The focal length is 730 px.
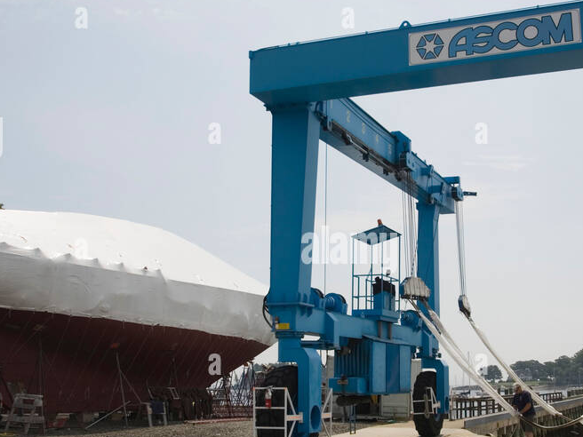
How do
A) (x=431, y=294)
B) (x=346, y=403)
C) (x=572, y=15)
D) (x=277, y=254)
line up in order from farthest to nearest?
(x=346, y=403)
(x=431, y=294)
(x=277, y=254)
(x=572, y=15)

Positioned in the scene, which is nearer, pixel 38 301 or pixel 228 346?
pixel 38 301

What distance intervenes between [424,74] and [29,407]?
15.2 metres

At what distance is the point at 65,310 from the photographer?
21921mm

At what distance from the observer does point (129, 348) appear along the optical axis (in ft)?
79.5

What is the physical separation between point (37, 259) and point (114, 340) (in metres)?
3.75

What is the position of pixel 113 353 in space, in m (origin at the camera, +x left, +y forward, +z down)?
(5.79, 23.90, 4.42)

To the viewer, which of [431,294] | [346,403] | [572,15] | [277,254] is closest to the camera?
[572,15]

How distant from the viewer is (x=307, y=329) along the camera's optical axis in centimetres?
1297

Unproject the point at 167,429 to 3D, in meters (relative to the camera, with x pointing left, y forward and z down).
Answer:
(3.70, 21.54, 6.32)

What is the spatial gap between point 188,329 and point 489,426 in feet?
44.1

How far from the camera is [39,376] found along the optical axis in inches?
866

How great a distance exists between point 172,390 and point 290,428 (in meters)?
14.6

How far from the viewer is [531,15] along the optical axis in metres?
11.2

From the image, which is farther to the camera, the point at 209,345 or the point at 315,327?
the point at 209,345

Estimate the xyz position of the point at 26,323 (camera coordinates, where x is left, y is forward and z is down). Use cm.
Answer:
(772, 2170, 312)

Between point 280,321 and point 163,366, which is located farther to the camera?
point 163,366

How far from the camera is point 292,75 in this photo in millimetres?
12921

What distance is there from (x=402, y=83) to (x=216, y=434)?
11.8 metres

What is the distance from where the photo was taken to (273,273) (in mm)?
12979

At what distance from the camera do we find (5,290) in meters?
20.9

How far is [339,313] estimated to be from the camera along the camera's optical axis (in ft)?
48.7

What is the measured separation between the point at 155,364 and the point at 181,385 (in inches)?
82.6
